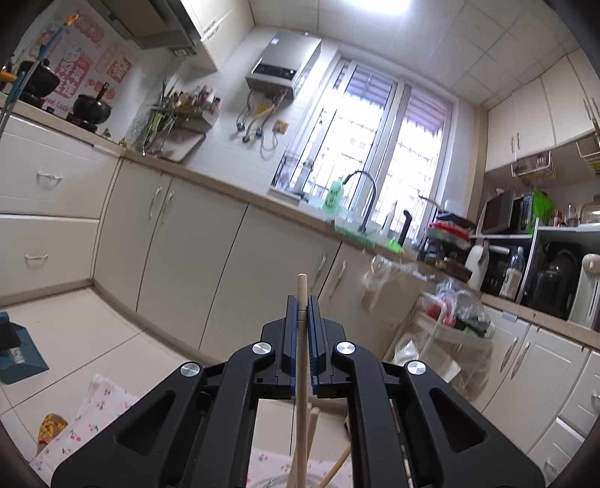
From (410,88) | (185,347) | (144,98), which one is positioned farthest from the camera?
(410,88)

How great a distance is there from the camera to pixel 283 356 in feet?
0.258

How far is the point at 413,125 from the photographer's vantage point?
1.556 metres

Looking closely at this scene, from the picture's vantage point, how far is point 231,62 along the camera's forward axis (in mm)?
1395

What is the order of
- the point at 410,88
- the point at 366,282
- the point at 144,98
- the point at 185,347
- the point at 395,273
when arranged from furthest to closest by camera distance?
1. the point at 410,88
2. the point at 144,98
3. the point at 185,347
4. the point at 366,282
5. the point at 395,273

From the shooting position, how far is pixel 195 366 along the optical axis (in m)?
0.067

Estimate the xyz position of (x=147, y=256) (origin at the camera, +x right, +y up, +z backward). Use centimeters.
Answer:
(-68.4, -5.3, -88.2)

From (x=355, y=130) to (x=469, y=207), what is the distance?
102.5 centimetres

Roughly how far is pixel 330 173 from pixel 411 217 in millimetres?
629

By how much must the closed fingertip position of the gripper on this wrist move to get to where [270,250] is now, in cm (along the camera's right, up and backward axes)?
(-10.6, 1.3, -73.2)

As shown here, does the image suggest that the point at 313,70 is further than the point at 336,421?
Yes

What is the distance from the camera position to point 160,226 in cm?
87.3

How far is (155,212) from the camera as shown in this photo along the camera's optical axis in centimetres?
87.1

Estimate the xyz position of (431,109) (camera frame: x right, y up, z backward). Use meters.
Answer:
(1.177, 1.196, -1.551)

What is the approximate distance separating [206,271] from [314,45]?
1.650 metres

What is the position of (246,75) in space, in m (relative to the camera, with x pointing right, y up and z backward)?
(-0.352, 1.139, -1.230)

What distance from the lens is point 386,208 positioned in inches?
60.64

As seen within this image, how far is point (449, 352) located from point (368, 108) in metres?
1.727

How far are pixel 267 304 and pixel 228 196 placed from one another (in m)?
0.445

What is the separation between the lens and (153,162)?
2.843 feet

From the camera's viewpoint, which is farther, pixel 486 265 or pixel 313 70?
pixel 313 70

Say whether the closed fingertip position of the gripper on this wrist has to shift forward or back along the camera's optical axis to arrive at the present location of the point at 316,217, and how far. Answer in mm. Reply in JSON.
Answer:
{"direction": "forward", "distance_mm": 719}

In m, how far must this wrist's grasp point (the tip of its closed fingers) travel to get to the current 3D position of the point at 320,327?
0.038

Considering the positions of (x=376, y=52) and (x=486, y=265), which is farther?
(x=376, y=52)

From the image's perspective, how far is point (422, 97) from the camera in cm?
153.1

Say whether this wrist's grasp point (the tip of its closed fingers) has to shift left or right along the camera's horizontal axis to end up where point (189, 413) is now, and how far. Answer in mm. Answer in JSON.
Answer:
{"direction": "left", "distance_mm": 31}

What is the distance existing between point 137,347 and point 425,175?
2.123 meters
